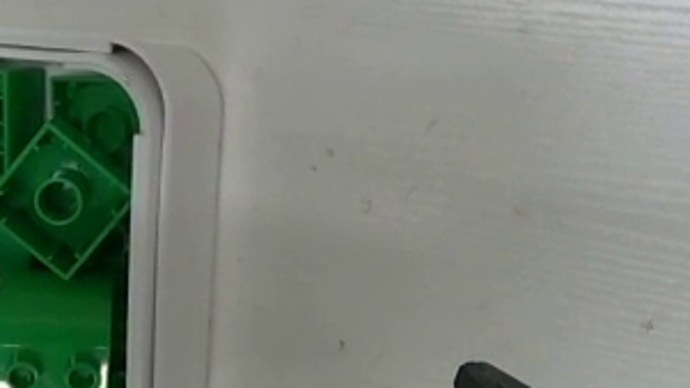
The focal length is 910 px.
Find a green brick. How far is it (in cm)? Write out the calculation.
Pixel: (58, 200)
Endpoints: (14, 161), (105, 238)
Size in pixels = sqrt((105 - 14)**2 + (238 - 161)**2) = 119 px
Real size ~ 3.3 cm
Depth = focal length * real size / size in pixels = 910 * 3.3 / 119 = 25.2 cm
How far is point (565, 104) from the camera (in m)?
0.246
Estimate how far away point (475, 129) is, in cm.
25.5
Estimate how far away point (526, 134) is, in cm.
25.1
